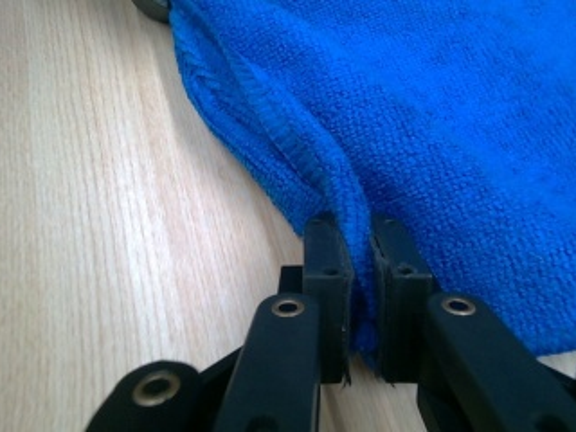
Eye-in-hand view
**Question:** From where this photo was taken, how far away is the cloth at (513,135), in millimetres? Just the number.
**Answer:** 114

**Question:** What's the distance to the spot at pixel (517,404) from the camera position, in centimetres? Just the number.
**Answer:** 4.7

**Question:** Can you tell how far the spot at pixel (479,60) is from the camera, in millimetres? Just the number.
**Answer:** 132

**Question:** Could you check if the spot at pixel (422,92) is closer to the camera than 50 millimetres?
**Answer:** no

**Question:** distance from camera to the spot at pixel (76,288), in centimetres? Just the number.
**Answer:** 11.0

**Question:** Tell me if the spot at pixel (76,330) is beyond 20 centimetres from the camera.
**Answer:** no

